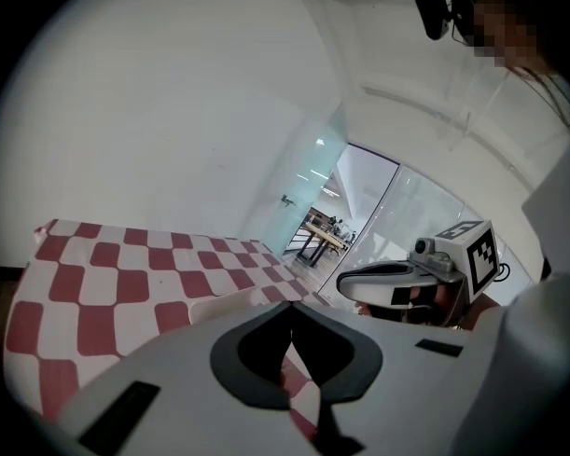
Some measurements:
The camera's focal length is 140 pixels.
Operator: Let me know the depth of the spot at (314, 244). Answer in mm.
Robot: 3646 mm
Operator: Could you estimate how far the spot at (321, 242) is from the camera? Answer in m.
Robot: 3.062 m
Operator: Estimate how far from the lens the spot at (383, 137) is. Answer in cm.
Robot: 173.9 cm
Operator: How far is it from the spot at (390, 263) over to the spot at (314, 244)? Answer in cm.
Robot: 357.0 cm
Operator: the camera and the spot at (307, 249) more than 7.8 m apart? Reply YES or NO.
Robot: NO
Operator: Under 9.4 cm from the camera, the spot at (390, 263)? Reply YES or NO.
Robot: NO
